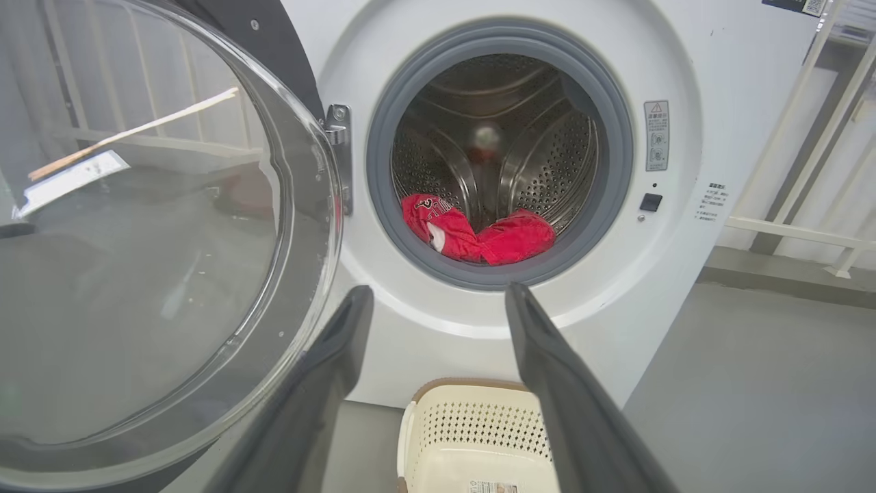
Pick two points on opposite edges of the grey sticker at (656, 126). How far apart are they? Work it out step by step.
Actual size ≈ 7.9 cm
Edge pixels: (656, 100), (656, 170)
Size in the image = 170 - 100 = 70 px
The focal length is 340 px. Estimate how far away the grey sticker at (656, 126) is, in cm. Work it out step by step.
Distance = focal length · actual size / size in the image = 340 · 7.9 / 70 = 38.4 cm
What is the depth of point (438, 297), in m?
0.504
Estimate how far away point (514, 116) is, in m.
0.648
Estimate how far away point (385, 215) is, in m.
0.450
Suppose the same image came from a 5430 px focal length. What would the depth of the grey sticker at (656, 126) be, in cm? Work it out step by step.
Distance = focal length · actual size / size in the image = 5430 · 7.9 / 70 = 612.8 cm
